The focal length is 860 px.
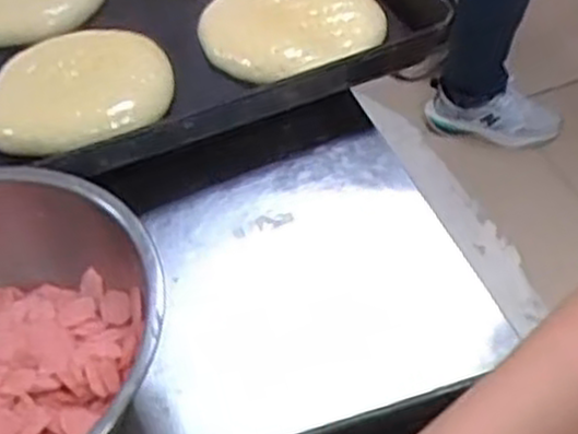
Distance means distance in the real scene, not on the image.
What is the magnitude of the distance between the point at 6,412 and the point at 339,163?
0.28 m

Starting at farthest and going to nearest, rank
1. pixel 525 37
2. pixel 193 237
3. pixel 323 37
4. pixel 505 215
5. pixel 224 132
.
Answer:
1. pixel 505 215
2. pixel 525 37
3. pixel 323 37
4. pixel 224 132
5. pixel 193 237

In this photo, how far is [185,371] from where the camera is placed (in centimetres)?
60.2

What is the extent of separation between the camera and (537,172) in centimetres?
218.3

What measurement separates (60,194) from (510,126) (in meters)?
1.55

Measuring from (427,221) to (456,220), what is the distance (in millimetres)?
1189

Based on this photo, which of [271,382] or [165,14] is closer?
[271,382]

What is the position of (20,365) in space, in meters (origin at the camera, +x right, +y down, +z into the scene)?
(-0.152, 0.084, 0.488)

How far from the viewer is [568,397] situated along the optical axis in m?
0.34

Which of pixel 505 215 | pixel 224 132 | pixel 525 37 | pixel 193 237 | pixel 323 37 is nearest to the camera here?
pixel 193 237

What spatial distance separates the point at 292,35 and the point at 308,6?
3.9 cm

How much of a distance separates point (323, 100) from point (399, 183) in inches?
3.93

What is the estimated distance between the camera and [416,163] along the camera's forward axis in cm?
199.9

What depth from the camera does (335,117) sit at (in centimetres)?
68.8

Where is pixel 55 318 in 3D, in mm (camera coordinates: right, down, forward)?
(-142, 62, 523)

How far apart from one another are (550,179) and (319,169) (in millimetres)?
1713

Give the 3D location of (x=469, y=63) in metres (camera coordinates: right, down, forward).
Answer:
(0.377, -0.320, 1.811)

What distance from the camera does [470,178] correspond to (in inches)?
82.36

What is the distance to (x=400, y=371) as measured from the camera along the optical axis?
2.111ft

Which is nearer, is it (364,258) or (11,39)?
(364,258)

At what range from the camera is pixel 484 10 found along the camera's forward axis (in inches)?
66.13

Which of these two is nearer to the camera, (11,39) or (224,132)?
(224,132)

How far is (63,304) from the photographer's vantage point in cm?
53.5
